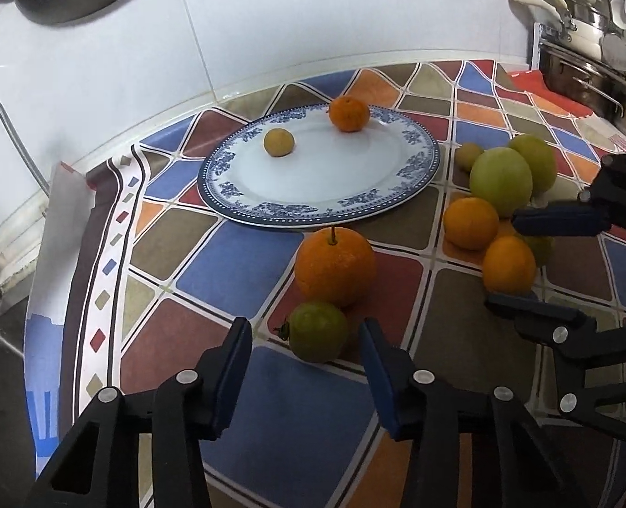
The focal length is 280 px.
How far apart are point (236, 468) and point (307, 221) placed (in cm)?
14.3

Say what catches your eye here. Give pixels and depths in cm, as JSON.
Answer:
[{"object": "blue-and-white plate", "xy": [353, 199], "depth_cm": 18.7}, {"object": "small yellow fruit", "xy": [278, 142], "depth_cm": 24.4}, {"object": "small green fruit", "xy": [318, 331], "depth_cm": 11.4}, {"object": "big orange", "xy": [335, 265], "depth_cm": 12.5}, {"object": "white tiled wall", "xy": [308, 35], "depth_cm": 29.0}]

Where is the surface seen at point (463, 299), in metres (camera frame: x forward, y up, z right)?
(0.135, -0.024, 0.082)

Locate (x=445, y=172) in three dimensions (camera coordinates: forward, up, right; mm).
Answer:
(209, 68, 111)

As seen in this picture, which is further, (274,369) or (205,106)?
(205,106)

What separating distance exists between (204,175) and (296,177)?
8.6 cm

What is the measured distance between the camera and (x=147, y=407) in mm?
64

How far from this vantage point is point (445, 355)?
0.117 m

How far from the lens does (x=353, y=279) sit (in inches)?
4.99

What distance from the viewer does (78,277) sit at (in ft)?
0.650

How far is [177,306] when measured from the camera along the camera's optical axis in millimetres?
160

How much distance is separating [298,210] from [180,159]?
0.213 m

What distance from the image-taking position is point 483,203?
0.142 meters

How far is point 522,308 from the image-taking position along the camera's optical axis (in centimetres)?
9.4

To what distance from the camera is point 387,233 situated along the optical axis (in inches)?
6.83

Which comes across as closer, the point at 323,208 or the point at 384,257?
the point at 384,257

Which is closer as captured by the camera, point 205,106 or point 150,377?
point 150,377

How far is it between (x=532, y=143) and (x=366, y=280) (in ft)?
0.578
